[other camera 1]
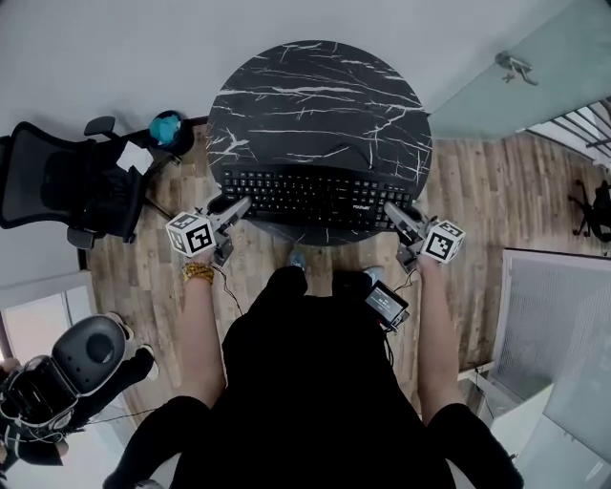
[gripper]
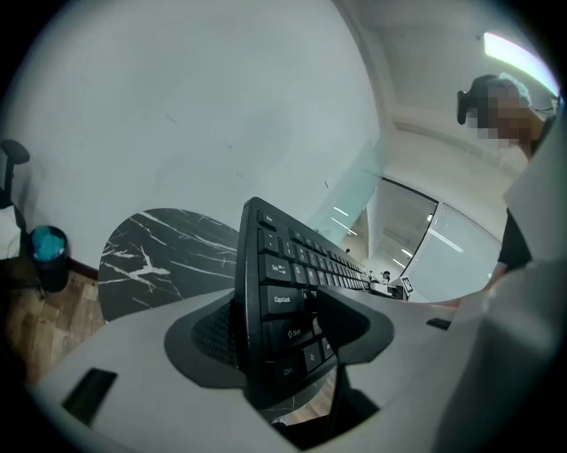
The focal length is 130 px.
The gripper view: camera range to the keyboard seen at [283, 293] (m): 0.098
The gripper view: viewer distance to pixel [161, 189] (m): 0.442
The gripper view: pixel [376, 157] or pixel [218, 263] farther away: pixel [376, 157]
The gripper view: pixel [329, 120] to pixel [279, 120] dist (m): 0.422
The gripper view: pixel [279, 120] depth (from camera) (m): 0.609
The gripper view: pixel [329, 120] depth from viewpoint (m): 0.778
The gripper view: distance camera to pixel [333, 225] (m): 1.478
